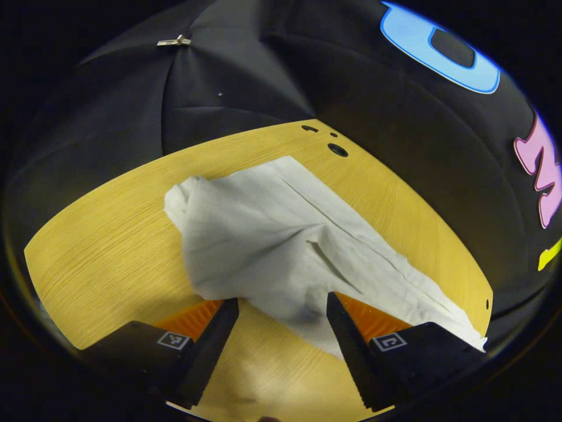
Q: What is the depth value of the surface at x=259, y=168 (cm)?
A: 24.6 cm
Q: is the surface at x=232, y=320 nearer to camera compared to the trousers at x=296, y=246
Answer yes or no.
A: Yes
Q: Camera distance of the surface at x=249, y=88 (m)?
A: 0.407 m
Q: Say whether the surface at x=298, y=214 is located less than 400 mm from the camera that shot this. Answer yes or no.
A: Yes
